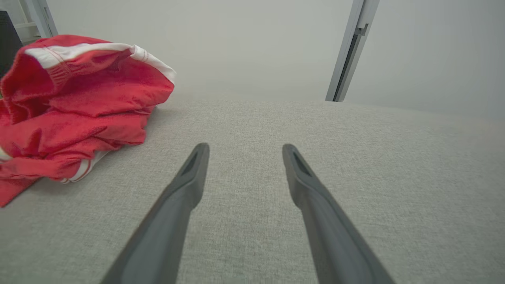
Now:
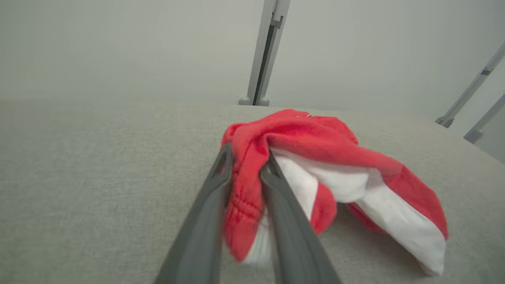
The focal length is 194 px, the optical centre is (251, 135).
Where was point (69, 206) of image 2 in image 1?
[225, 145]
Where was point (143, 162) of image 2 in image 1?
[265, 128]
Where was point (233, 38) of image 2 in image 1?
[318, 47]
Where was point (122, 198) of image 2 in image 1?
[257, 145]
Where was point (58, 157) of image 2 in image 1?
[209, 120]
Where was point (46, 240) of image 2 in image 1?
[217, 160]
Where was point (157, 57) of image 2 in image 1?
[252, 66]
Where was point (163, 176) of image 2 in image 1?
[280, 137]
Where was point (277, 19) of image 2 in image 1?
[362, 26]
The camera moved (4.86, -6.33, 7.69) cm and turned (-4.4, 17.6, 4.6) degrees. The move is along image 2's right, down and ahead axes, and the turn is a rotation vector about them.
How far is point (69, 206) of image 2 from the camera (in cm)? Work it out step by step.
Match in image 1: (225, 145)
Lens distortion: too large to triangulate
Depth by eye ≈ 16.5 cm
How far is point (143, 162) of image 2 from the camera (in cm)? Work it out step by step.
Match in image 1: (265, 128)
Lens distortion: small
With the camera's turn undone = (265, 128) rotated by (4.4, -17.6, -4.6) degrees = (203, 114)
Shift in x = 203 - 143 = 60 px
Pixels from centre = 203 - 251 = -48 px
Depth = (focal length · move right - pixels from centre · move ahead) / shift = (194 · 4.86 - (-48) · 7.69) / 60 = (942.84 - (-369.12)) / 60 = 1311.96 / 60 = 21.9 cm
